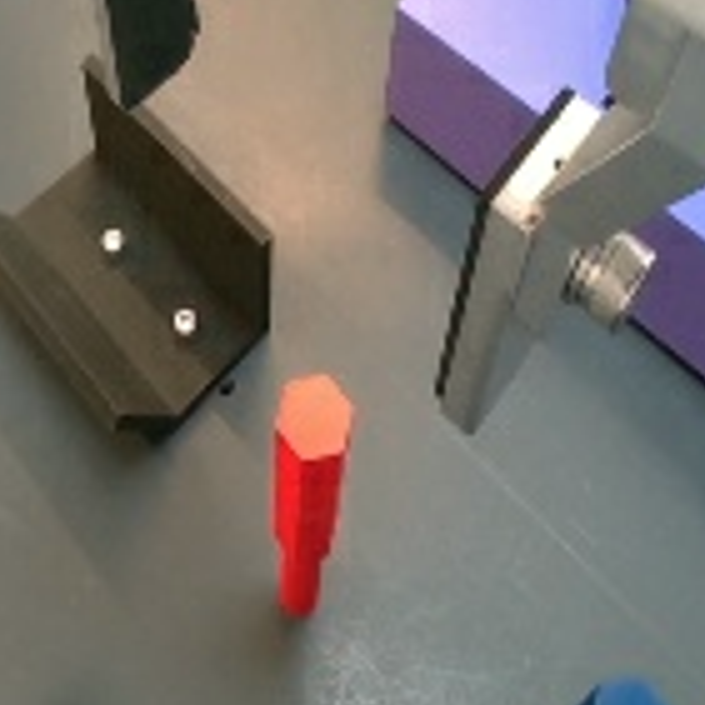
the spot at (82, 242) z distance from camera: 36.1 centimetres.
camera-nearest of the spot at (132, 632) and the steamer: Not in the image.
closer one (the red peg, the spot at (512, 212)): The spot at (512, 212).
the large purple slab @ (507, 42) distance from viewpoint: 37.7 centimetres.
